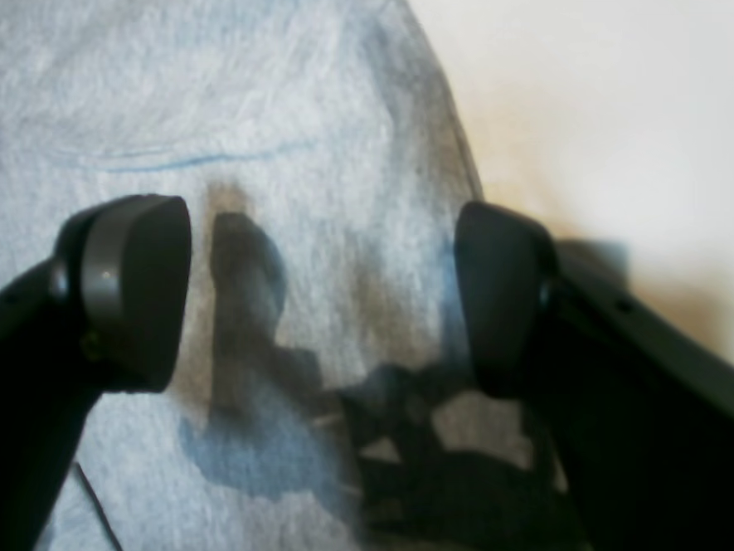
> quick check: the T-shirt at [118, 95] or point [46, 469] closer to cam?
Point [46, 469]
> Tell me the distance from the viewpoint to point [231, 134]. A rough figure will do.
Approximately 135 millimeters
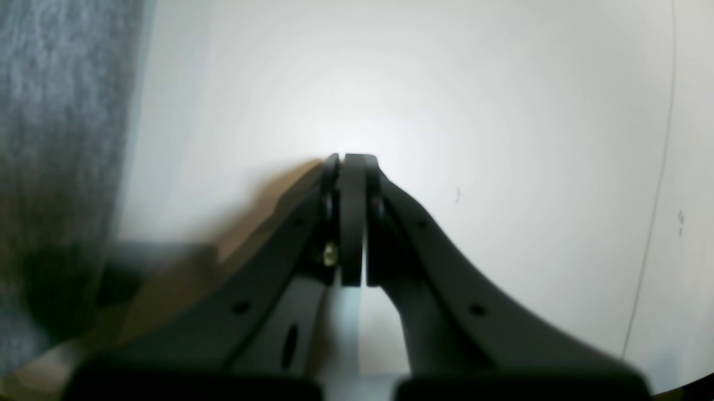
> quick check: point [260, 273] or point [531, 88] closer to cam?
Point [260, 273]
> Tell me the distance from the viewpoint to point [204, 160]. A rough figure will do.
Approximately 111 millimeters
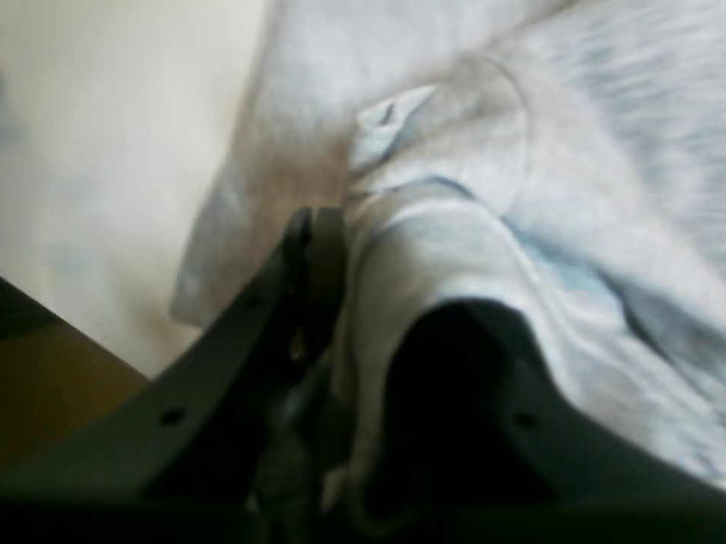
> quick check: point [687, 72] or point [133, 88] closer to cam?
Point [687, 72]
> Tell me the distance from the viewpoint to point [61, 106]. A rough figure will do.
Approximately 244 millimeters
